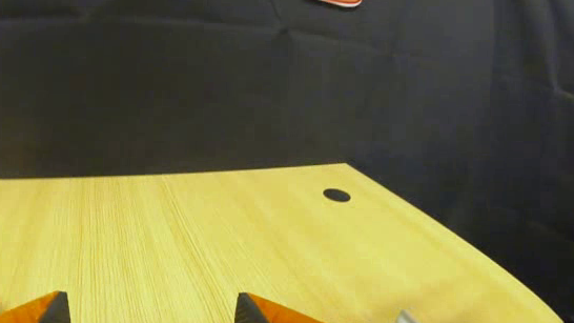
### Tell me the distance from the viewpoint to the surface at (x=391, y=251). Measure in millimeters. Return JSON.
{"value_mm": 502}

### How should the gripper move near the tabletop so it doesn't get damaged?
Lower it slowly and keep the tips from scraping or pressing hard on the surface.

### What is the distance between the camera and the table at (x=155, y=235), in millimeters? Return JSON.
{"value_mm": 426}

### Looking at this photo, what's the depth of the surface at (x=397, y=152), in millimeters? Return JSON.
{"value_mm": 907}

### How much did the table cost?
Can't tell from a photo.

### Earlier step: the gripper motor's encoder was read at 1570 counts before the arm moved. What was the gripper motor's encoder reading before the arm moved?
It was 1570 counts.

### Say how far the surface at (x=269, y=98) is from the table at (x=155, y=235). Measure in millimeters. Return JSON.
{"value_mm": 350}

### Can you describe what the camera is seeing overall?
A light wood-grain tabletop stands in front of dark, slightly creased fabric. The surface is mostly bare, with a round black spot near its far right corner and a small grey item only partly in view at the bottom. Orange and black gripper tips show along the lower edge, and a bit of something red or orange with a pale edge is cut off at the top.

